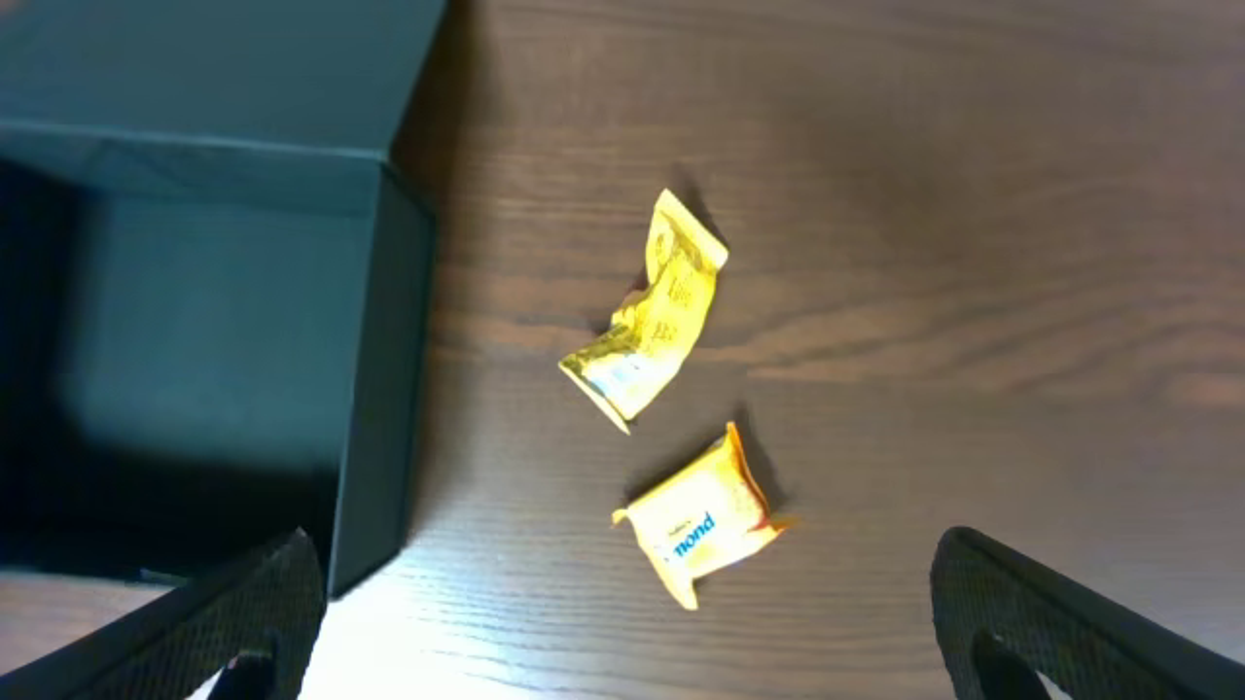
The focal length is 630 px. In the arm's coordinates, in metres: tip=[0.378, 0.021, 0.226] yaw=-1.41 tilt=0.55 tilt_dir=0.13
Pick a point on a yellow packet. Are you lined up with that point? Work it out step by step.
Yellow packet: pixel (625, 368)
Spot straight below the gripper: (610, 467)
Gap right in the image: about 0.007 m
Gap up in the image: about 0.049 m
Image right, in the arm's axes = (cos(yaw), sin(yaw)) = (cos(-1.41), sin(-1.41)) = (0.160, -0.987)
Image up, in the arm's axes = (-sin(yaw), cos(yaw)) = (0.987, 0.160)
Move = gap right * image right + gap up * image up = 0.007 * (0.160, -0.987) + 0.049 * (0.987, 0.160) = (0.049, 0.001) m
Goal = tip + move = (0.378, 0.021) + (0.049, 0.001) = (0.427, 0.022) m
Distance to move = sqrt(0.049^2 + 0.001^2) = 0.049 m
Lined up (within 0.02 m)? 0.049 >= 0.02, so no
